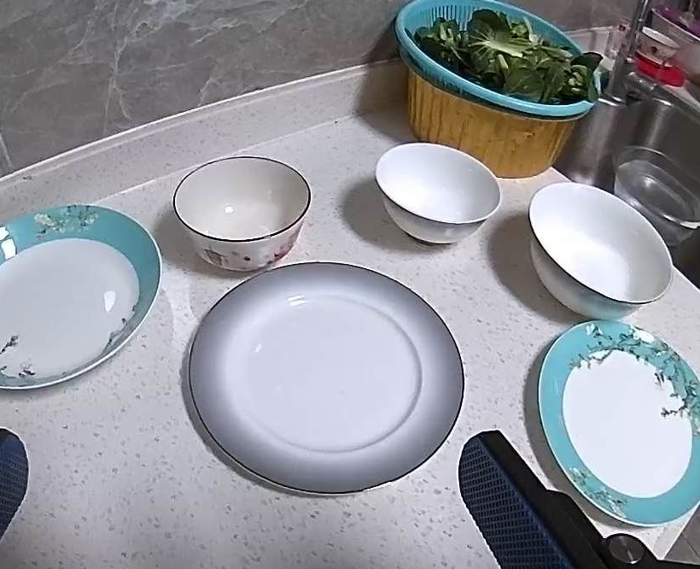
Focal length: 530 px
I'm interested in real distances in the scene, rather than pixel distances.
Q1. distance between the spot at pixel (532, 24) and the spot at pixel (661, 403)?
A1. roughly 550 millimeters

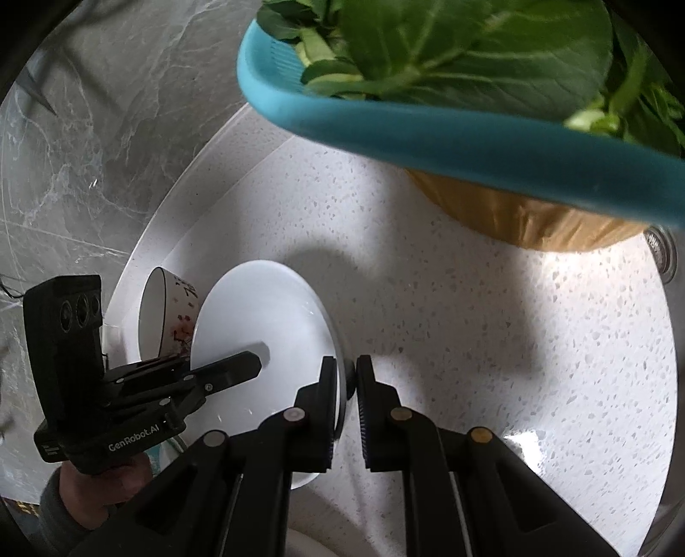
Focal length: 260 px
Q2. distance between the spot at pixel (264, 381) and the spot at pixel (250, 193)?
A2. roughly 206 millimeters

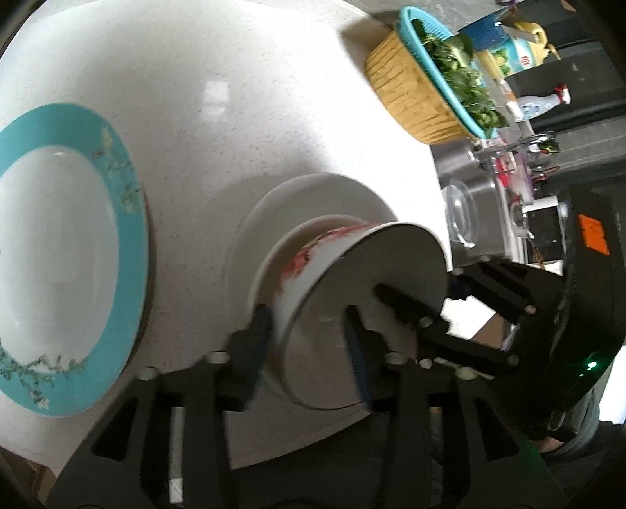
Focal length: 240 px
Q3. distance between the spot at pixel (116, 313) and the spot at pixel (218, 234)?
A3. roughly 104 millimeters

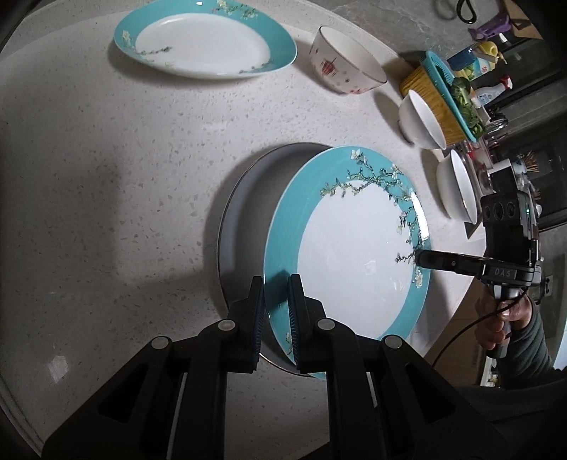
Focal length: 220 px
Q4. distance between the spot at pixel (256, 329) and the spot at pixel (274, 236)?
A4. roughly 60 millimeters

